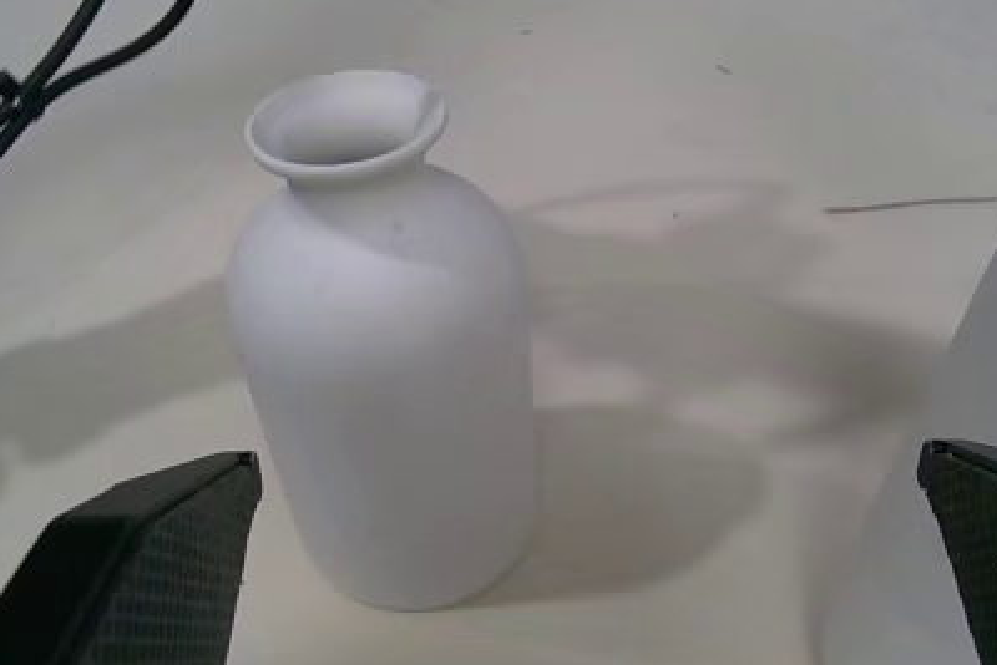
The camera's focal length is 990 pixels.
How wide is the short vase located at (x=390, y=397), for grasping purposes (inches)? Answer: 2.8
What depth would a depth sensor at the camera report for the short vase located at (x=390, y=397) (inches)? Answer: 9.2
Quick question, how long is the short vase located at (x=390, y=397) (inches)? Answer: 6.0
